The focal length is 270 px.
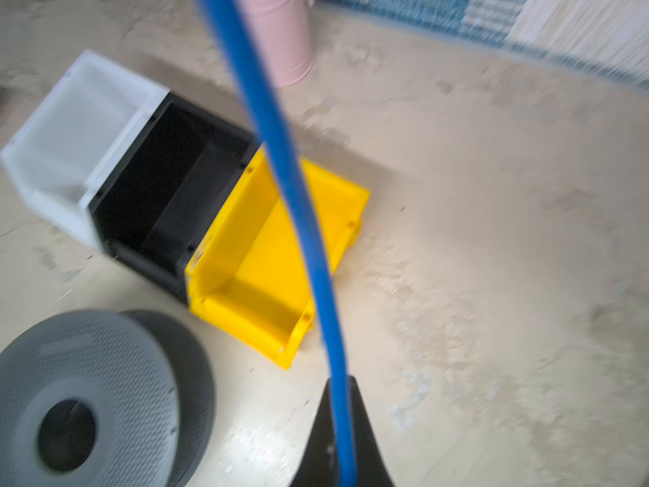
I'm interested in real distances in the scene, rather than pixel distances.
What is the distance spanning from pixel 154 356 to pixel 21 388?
12.3cm

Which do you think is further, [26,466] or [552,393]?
[552,393]

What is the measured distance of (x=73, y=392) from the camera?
0.260 metres

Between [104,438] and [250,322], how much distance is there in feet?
0.476

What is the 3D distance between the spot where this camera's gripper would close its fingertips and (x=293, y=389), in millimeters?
232

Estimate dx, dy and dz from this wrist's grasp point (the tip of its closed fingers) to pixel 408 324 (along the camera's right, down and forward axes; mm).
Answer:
(90, 36, 210)

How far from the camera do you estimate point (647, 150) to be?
0.319 m

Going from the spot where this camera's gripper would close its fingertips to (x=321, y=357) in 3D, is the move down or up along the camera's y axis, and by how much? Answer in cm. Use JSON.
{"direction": "down", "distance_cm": 6.9}

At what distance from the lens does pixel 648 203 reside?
0.306 m

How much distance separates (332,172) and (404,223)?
0.360ft

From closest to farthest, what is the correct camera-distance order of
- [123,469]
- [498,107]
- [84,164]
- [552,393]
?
[123,469], [552,393], [498,107], [84,164]

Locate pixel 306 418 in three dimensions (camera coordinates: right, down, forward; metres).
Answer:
(-0.018, 0.174, 0.295)

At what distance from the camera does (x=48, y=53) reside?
1.443 feet

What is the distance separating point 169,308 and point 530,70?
0.552 meters

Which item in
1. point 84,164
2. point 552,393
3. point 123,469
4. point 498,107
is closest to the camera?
point 123,469

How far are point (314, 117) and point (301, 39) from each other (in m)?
0.085

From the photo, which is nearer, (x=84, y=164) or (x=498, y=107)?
(x=498, y=107)

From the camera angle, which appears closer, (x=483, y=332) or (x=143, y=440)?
(x=143, y=440)

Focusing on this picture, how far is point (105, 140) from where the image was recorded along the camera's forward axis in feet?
1.250

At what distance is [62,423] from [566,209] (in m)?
0.568

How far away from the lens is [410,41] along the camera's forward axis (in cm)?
38.5

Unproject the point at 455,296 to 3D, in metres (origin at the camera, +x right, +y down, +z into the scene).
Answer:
(0.151, 0.056, 0.307)

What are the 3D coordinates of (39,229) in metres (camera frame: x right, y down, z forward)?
(-0.364, -0.017, 0.375)

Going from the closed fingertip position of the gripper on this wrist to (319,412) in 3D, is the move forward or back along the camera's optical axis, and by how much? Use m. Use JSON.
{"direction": "back", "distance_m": 0.017}

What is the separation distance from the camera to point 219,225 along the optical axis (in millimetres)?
264

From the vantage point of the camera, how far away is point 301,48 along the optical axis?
1.156ft

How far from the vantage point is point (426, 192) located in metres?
0.335
